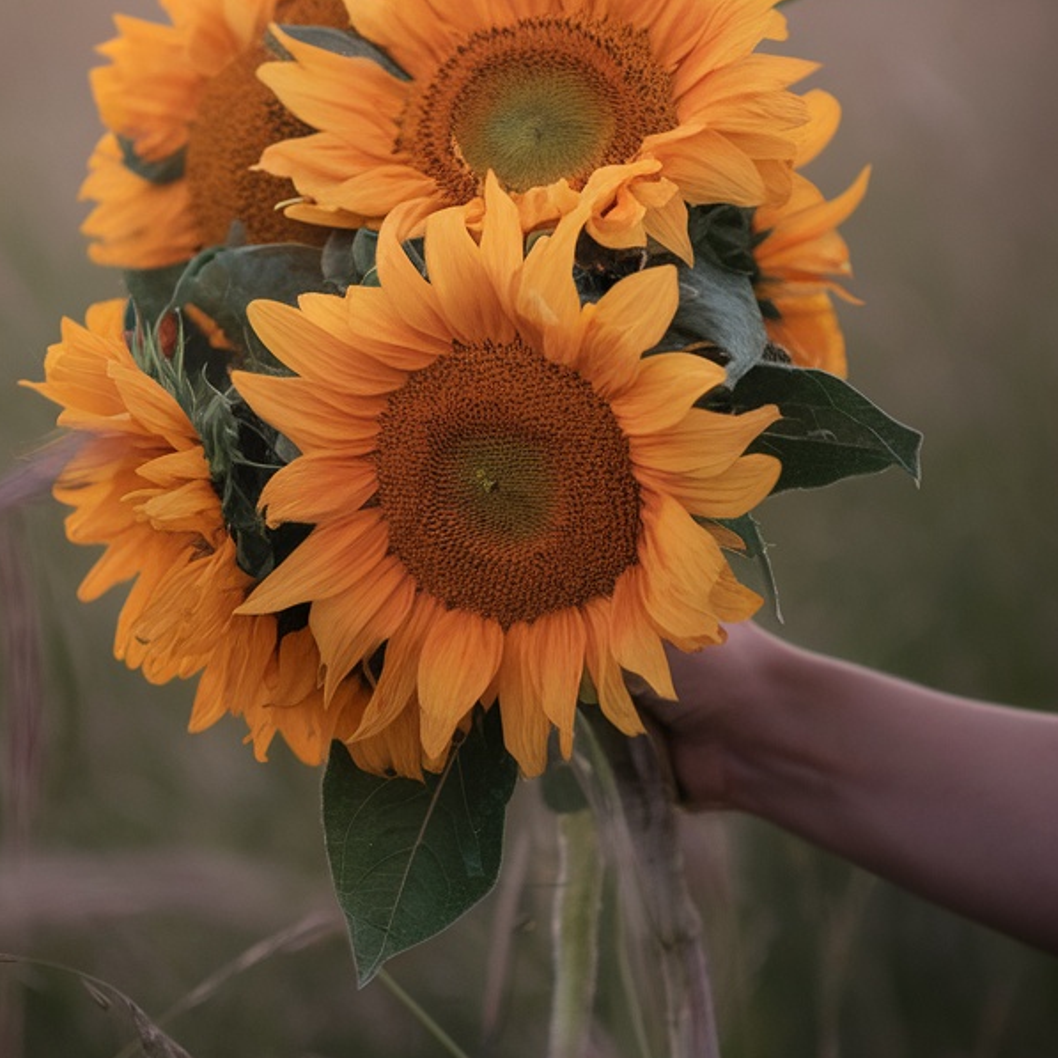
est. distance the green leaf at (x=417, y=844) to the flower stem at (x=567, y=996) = 128 mm
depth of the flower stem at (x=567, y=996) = 665 mm
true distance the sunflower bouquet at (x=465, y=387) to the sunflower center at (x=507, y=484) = 30 mm
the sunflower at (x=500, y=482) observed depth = 558 mm
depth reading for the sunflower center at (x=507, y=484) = 558 mm
